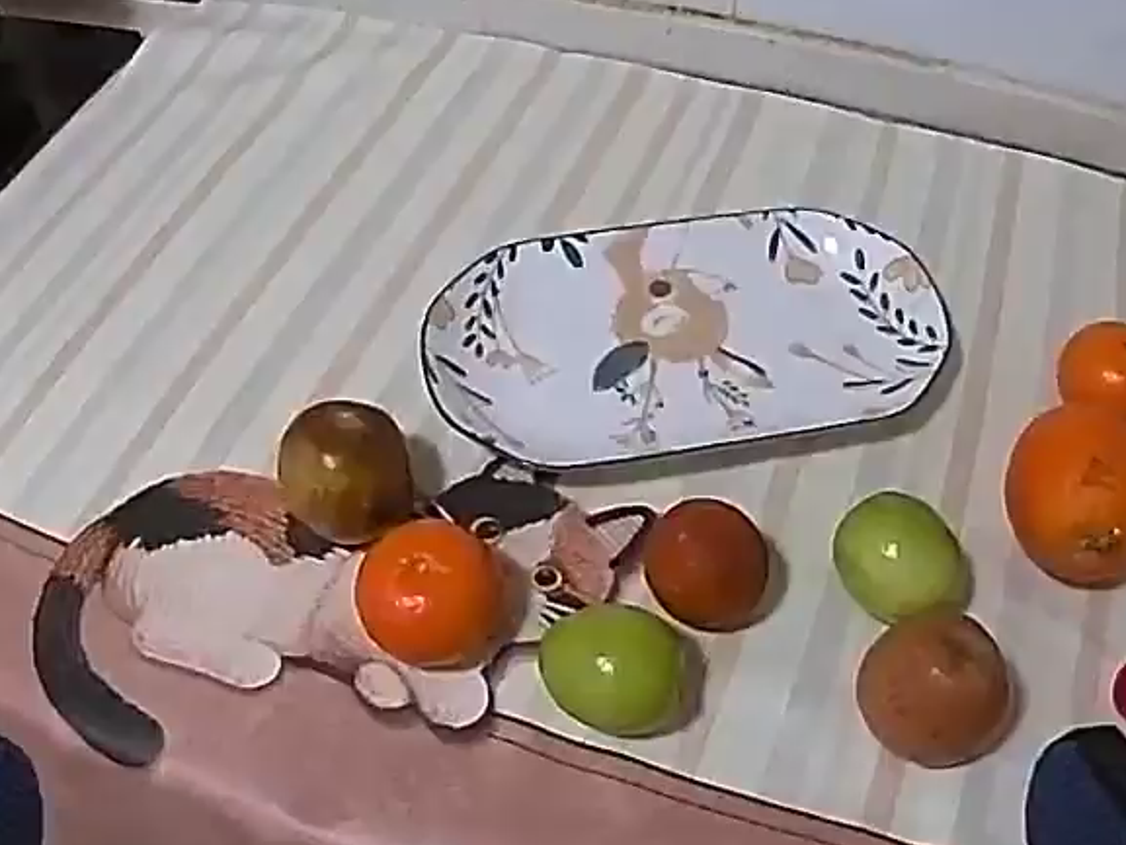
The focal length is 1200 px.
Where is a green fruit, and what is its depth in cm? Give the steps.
Pixel: (615, 666)
Opposite edges: (539, 669), (685, 669)
Span in pixels = 685 - 539 = 146 px
True span ≈ 6.0 cm
Distance = focal length × true span / span in pixels = 1200 × 6.0 / 146 = 49.3 cm
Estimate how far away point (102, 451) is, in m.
0.608
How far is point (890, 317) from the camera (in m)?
0.630
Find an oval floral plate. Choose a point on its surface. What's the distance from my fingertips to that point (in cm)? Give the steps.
Where the fingertips would meet: at (528, 695), depth ≈ 13.1 cm
Oval floral plate: at (594, 350), depth ≈ 62.9 cm
Ahead = object depth - fingertip depth = 62.9 - 13.1 = 49.8 cm
Right of the fingertips ≈ 3.3 cm
Down from the fingertips ≈ -5.2 cm
Straight-line distance = √(ahead² + right² + down²) = √(49.8² + 3.3² + (-5.2)²) = 50.2 cm
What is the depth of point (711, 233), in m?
0.662
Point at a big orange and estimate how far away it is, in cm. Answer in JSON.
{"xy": [1082, 481], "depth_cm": 49.2}
